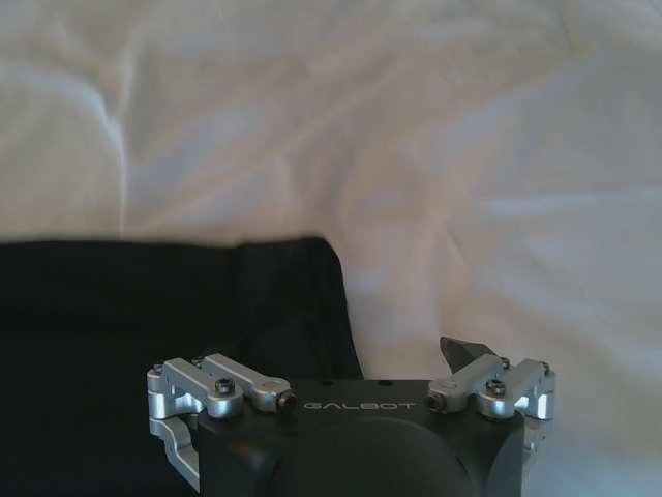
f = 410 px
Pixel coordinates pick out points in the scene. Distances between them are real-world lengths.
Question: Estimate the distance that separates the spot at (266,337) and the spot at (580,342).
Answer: 15.7 centimeters

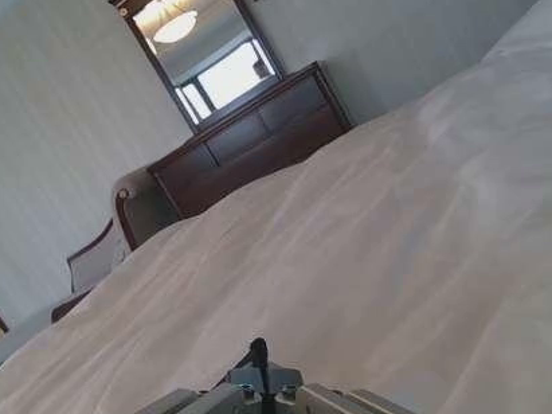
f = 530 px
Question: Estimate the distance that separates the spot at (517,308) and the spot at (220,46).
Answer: 320.6 centimeters

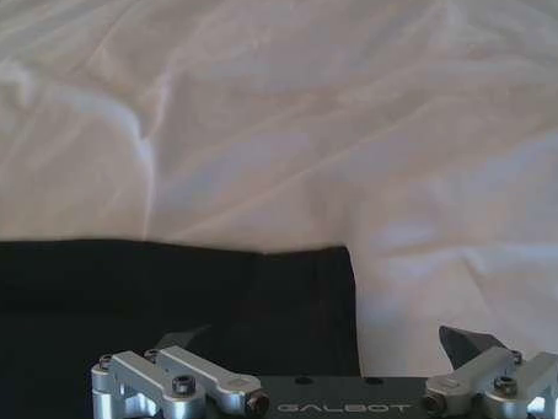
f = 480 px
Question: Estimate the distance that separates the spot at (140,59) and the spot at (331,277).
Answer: 35.0 centimeters

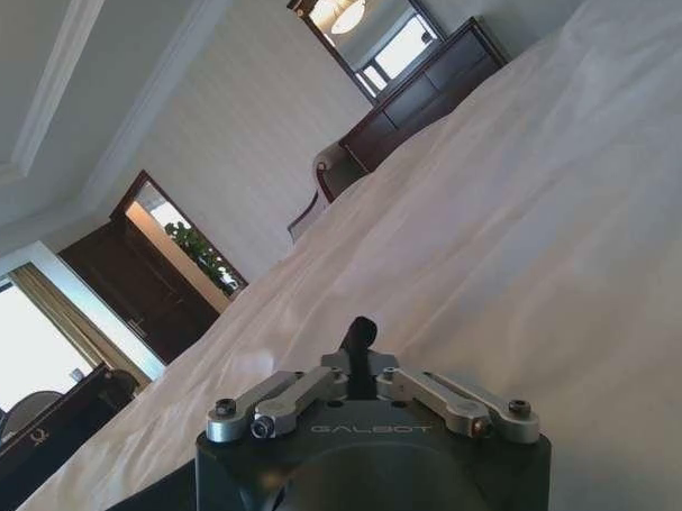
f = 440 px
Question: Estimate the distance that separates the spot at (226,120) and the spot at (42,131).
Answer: 140.1 centimeters

